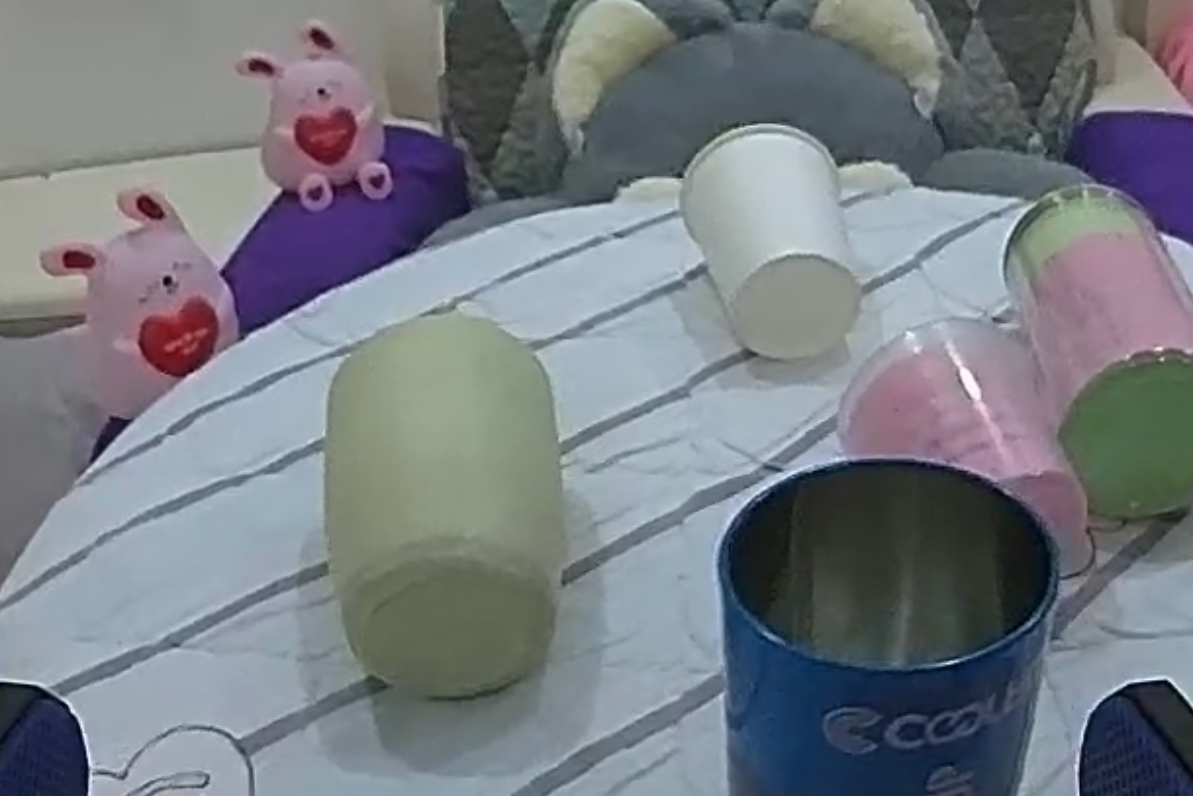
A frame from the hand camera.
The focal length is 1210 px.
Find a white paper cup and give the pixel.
<772, 232>

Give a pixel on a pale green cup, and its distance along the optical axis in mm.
<437, 502>, 326 mm

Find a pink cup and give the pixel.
<962, 414>

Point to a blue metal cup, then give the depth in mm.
<882, 742>, 199 mm

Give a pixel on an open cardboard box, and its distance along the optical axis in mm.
Not visible

